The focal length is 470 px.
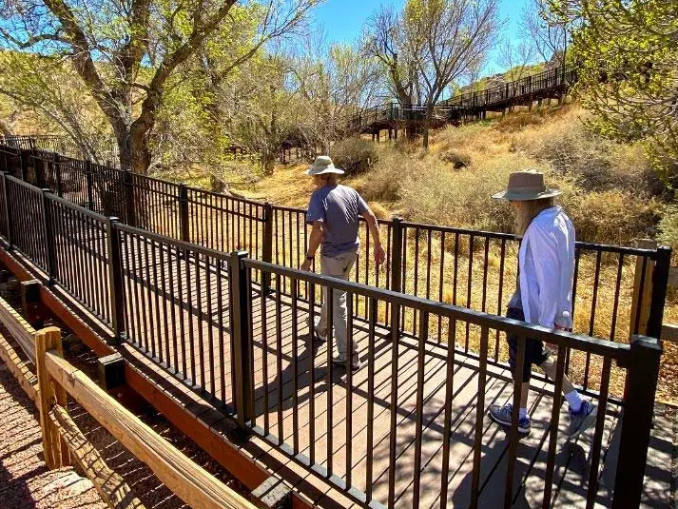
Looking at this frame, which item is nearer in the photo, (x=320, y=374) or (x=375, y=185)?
(x=320, y=374)

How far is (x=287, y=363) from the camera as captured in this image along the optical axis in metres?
4.02

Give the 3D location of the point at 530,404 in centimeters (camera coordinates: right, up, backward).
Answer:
(140, -109, -349)

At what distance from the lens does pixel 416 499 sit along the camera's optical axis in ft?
6.95

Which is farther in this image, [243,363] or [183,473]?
[243,363]

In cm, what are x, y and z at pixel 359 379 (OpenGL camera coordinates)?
(17, -100, -383)

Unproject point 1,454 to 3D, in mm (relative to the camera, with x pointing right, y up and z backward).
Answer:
(-2843, -1677, -4023)

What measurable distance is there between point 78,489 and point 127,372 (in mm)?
902

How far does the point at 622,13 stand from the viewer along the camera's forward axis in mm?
5468

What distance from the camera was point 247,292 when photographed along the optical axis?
2.88 metres

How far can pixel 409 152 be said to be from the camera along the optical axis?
25.1 meters

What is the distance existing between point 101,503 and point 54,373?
3.53ft

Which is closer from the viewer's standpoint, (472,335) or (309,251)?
(309,251)

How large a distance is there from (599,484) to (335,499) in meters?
1.50

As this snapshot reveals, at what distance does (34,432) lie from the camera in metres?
4.34

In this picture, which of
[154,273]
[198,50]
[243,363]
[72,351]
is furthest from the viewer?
[198,50]

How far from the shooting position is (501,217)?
1273 centimetres

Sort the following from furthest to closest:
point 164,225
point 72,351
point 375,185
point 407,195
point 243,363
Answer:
1. point 375,185
2. point 407,195
3. point 164,225
4. point 72,351
5. point 243,363

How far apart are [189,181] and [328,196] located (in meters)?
12.7

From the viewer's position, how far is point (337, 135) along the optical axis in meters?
27.5

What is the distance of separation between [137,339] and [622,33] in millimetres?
6376

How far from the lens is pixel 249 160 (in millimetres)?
15295

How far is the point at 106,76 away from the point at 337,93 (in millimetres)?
17420
